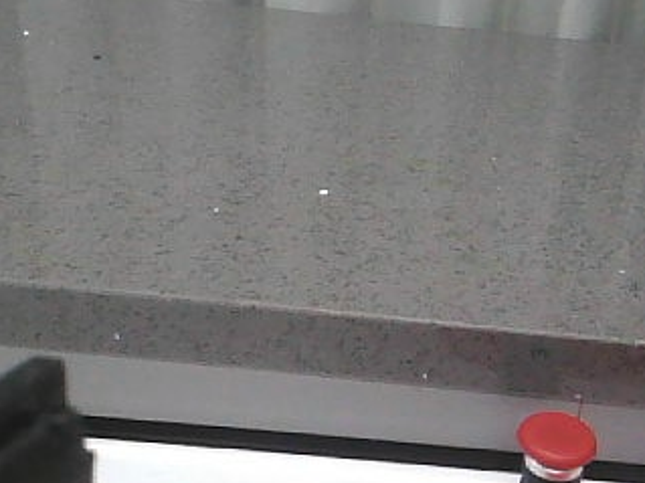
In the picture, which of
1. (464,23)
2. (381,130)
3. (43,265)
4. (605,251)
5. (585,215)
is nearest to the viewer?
(43,265)

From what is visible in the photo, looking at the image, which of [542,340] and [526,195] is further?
[526,195]

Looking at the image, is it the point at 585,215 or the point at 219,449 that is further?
the point at 585,215

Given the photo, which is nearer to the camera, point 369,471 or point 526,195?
point 369,471

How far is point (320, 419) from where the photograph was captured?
0.575 meters

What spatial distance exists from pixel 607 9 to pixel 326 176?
55.9cm

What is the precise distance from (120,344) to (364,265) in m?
0.142

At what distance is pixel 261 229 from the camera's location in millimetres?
616

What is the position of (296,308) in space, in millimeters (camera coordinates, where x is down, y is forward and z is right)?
(35, 533, -14)

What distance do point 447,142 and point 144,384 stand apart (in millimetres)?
322

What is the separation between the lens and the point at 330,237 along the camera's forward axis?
0.609 meters

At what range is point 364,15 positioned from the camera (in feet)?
3.717

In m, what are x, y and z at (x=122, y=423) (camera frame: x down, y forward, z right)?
(0.105, 0.595, -0.115)

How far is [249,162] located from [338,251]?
0.146m

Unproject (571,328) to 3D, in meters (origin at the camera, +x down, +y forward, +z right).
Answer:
(0.047, 0.528, 0.134)

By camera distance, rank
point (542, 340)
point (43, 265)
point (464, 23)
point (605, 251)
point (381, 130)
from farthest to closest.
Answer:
point (464, 23) > point (381, 130) > point (605, 251) > point (43, 265) > point (542, 340)

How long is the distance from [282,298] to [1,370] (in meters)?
0.163

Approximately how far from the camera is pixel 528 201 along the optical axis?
678mm

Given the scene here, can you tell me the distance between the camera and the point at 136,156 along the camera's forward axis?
2.325ft

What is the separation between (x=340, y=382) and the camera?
0.559 metres

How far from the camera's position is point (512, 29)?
112.9 centimetres

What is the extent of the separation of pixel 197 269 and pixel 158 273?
0.021m

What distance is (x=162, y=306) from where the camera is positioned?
1.774ft
